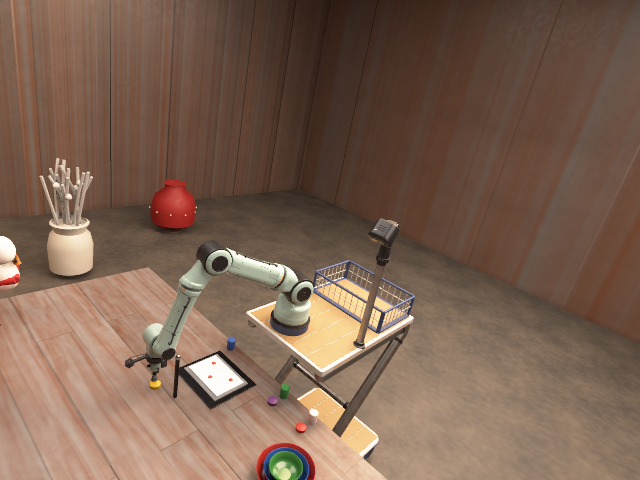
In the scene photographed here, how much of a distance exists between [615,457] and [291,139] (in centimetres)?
563.2

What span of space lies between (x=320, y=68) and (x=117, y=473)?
6423 millimetres

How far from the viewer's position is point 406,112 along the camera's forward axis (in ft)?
18.837

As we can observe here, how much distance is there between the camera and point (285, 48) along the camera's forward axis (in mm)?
5966

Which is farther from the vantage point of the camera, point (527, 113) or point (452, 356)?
point (527, 113)

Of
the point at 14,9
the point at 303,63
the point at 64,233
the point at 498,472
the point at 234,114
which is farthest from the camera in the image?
the point at 303,63

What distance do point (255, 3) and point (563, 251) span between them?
4.887m

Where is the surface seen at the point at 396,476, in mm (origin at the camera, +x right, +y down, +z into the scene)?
(432, 1336, 2321)

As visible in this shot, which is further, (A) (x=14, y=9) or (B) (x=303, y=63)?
(B) (x=303, y=63)

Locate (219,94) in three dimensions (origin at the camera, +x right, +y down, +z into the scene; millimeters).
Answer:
(-1341, -1941, 5481)

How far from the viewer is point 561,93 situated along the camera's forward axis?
14.678ft

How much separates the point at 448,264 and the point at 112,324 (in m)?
4.416

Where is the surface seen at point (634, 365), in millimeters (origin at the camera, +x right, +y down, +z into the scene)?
(3014, 1203, 3938)

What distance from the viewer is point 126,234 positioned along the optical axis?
14.559ft

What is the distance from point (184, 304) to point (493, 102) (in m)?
4.763

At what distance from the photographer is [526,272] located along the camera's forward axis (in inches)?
197.49

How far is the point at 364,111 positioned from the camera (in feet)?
20.345

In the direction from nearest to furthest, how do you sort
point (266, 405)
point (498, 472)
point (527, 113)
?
1. point (266, 405)
2. point (498, 472)
3. point (527, 113)

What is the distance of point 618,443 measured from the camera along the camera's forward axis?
2.909 metres

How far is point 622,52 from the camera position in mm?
4074

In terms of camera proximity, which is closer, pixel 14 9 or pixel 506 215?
pixel 14 9

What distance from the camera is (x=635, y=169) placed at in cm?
415.4

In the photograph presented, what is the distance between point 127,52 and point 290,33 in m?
2.405
